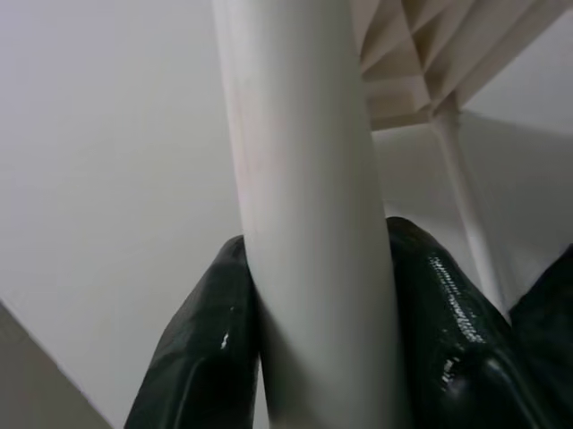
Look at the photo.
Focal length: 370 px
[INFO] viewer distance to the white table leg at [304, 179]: 6.5 cm
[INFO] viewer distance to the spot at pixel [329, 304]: 6.3 cm
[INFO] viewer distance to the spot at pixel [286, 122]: 6.6 cm
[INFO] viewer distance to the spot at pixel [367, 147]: 7.0 cm
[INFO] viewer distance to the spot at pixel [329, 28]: 6.7 cm
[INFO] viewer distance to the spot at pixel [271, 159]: 6.7 cm
